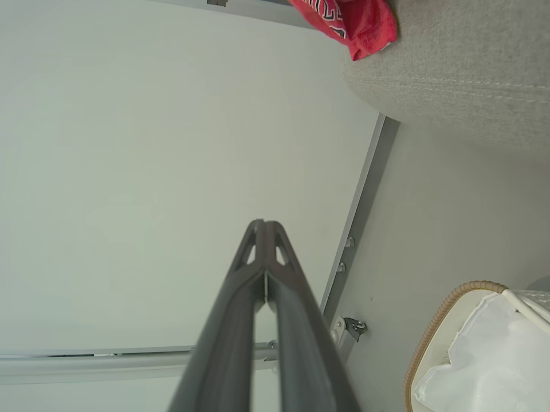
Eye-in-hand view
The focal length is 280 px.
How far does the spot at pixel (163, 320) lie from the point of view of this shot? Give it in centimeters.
83.8 centimeters.

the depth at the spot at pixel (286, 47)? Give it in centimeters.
61.6 centimeters.

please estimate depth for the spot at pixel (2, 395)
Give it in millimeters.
699 millimeters.

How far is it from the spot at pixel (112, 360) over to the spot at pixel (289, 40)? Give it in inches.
39.8 inches.

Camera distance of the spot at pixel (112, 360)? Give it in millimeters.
801 millimeters.

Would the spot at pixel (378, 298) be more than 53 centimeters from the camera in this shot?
Yes.

